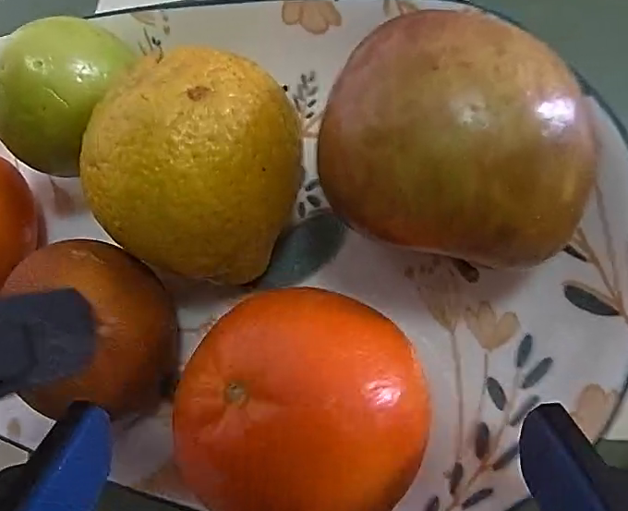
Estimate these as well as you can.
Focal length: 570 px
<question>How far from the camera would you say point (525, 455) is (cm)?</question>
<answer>I'd say 10.9 centimeters.</answer>
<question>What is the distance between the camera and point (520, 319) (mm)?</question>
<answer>150 millimeters.</answer>
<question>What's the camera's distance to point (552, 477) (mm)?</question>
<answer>Somewhere near 94 millimeters.</answer>
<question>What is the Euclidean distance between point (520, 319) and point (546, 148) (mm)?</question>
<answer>I get 61 millimeters.</answer>
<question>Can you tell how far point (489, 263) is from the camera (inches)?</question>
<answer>Depth: 4.8 inches.</answer>
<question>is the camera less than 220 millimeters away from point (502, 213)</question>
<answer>Yes.</answer>
